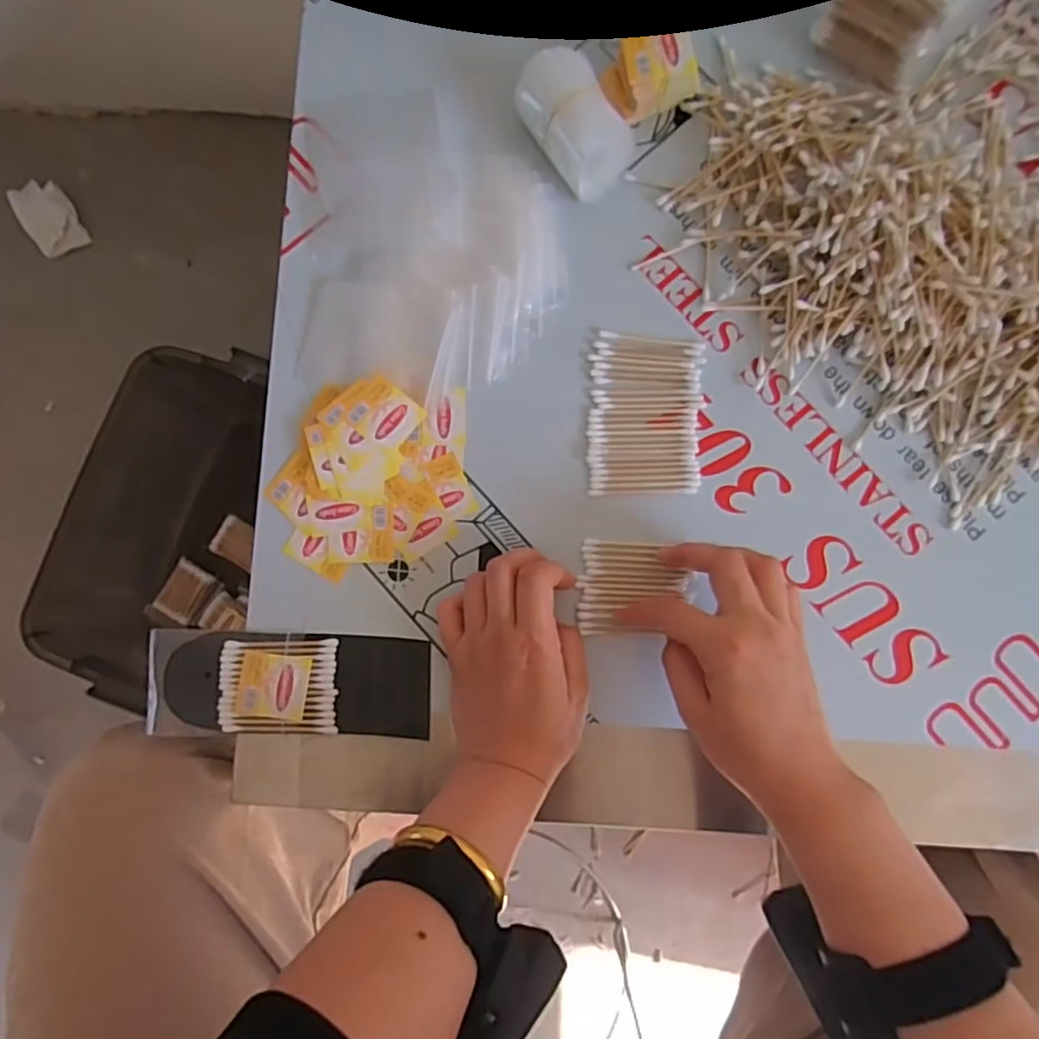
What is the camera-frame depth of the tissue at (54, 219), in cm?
89.7
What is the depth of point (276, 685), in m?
0.403
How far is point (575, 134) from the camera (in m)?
0.410
